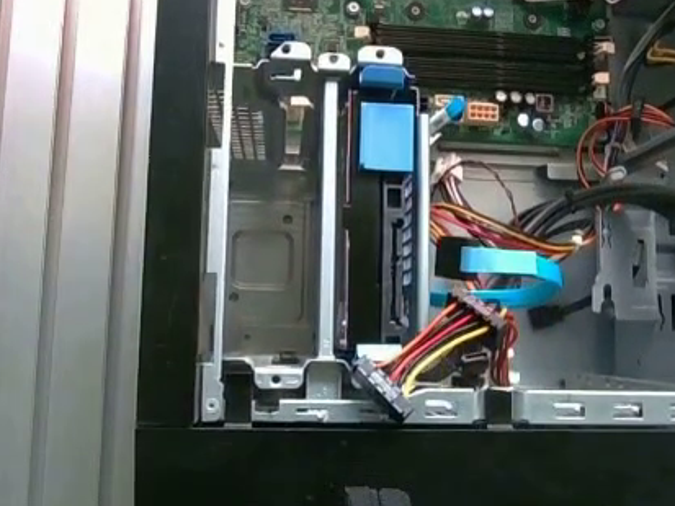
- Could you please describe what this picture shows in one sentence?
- It shows the inside of an open computer case, with metal drive bays, bundles of cables and part of a circuit board.
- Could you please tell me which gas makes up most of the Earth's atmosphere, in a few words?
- Mostly nitrogen gas
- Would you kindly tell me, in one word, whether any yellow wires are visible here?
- Yes
- What is the depth value of the disk at (394, 252)?
- Approximately 24.7 centimeters
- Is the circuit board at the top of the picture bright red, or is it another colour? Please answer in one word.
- Green
- What's nearer the camera in this picture, the spot at (500, 72) or the spot at (247, 501)?
- The spot at (247, 501)
